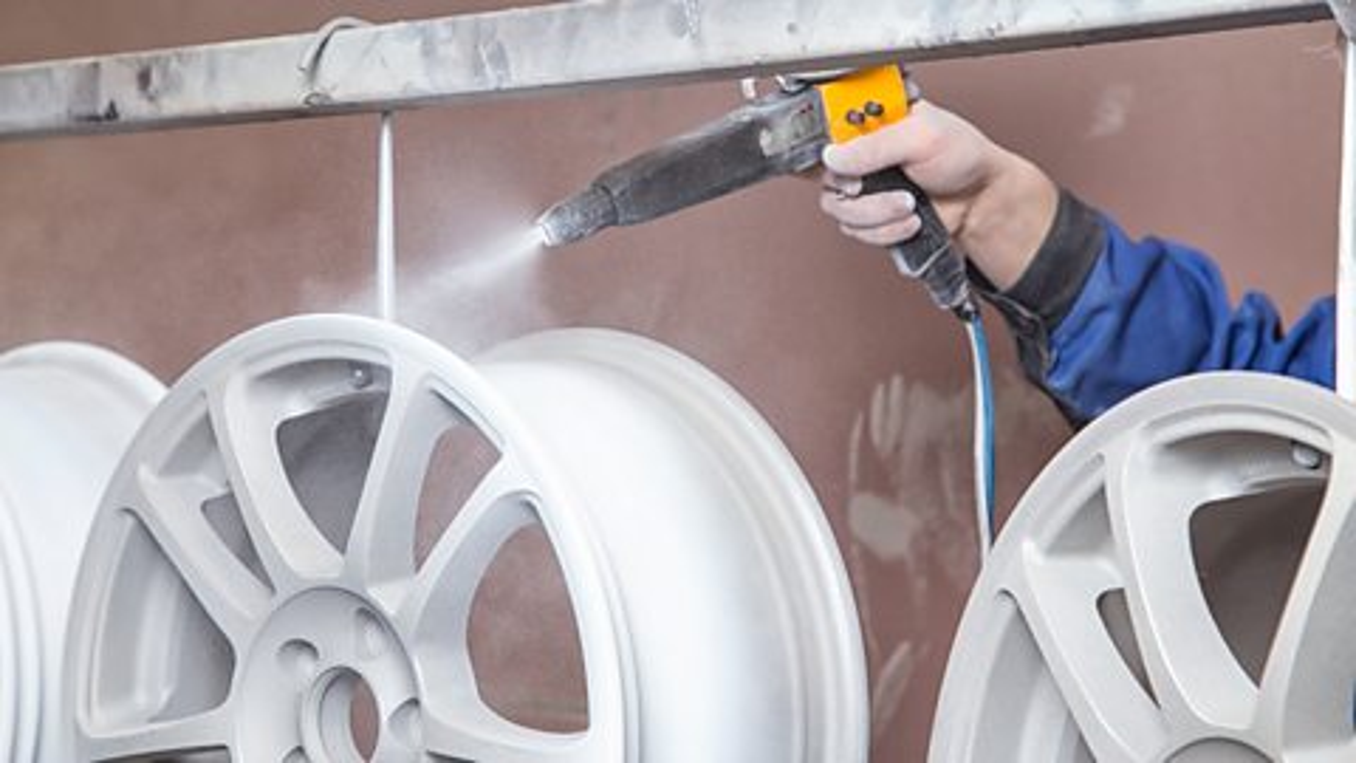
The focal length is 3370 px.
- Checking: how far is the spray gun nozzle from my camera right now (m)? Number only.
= 2.28
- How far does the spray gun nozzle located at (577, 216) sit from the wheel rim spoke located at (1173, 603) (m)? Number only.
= 0.51
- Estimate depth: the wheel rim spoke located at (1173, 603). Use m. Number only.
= 2.02
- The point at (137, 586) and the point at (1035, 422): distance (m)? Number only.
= 0.76
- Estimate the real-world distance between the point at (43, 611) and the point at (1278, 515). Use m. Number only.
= 0.90
